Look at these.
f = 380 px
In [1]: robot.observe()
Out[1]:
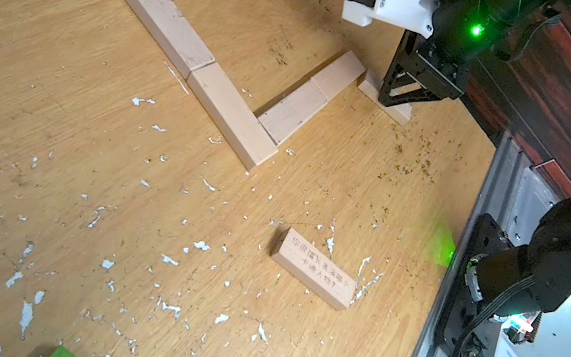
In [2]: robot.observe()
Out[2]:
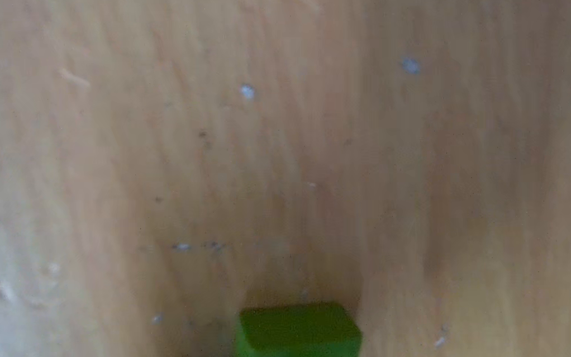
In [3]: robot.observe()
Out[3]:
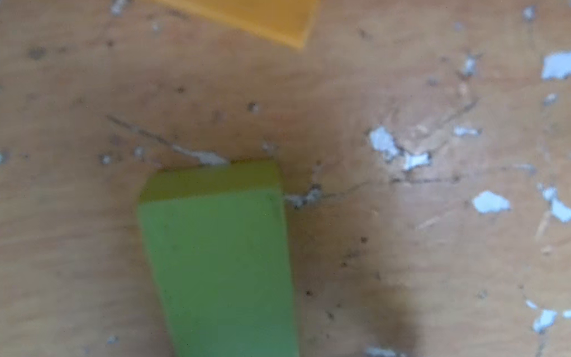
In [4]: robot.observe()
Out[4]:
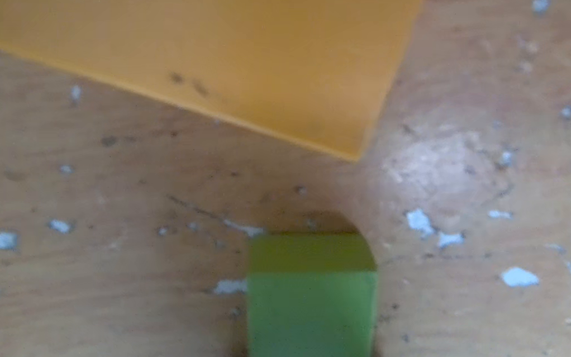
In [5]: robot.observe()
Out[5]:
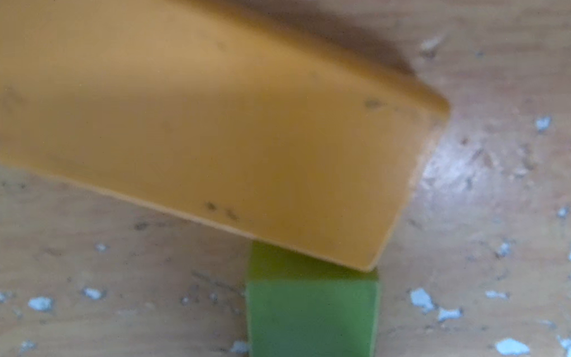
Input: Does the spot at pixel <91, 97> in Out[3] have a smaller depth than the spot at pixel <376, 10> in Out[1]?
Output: yep
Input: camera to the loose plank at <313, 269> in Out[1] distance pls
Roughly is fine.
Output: ~0.30 meters
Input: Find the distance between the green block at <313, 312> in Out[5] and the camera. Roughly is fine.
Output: ~0.07 meters
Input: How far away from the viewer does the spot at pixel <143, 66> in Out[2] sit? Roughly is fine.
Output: ~0.07 meters
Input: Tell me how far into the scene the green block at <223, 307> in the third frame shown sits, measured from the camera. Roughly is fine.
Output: ~0.07 meters
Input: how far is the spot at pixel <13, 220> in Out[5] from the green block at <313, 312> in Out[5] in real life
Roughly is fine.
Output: ~0.06 meters
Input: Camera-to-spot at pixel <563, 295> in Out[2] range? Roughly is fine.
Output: ~0.14 meters
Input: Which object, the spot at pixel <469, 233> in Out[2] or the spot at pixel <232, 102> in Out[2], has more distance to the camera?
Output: the spot at pixel <469, 233> in Out[2]
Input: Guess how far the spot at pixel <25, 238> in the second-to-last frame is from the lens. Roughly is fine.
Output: ~0.08 meters
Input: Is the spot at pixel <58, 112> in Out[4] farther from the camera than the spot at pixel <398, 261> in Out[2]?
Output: nope
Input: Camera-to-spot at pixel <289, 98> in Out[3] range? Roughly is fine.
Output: ~0.07 meters
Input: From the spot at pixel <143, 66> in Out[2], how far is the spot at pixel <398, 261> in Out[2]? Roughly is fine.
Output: ~0.08 meters
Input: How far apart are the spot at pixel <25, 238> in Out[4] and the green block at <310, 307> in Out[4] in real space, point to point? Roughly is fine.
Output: ~0.06 meters
